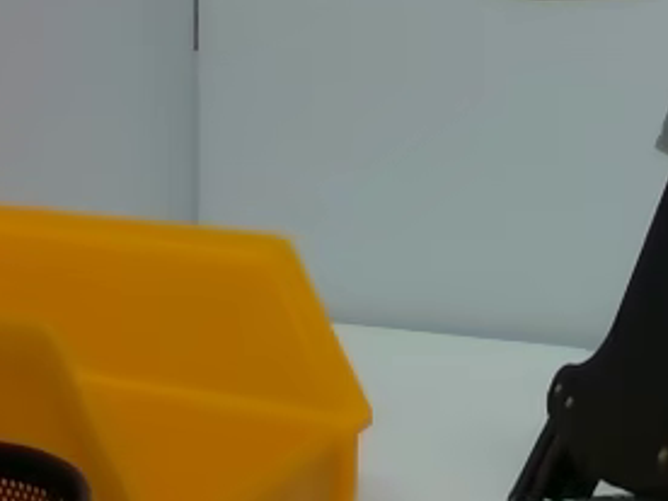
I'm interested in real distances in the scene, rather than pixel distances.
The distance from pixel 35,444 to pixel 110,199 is 38.6 cm.
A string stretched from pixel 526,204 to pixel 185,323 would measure 33.9 cm.
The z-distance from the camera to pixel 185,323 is 52.4 cm.
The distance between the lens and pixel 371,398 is 72.8 cm.
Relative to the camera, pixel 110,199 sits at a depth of 77.8 cm.
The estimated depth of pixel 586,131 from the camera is 80.0 cm.
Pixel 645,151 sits 79.2 cm from the camera.
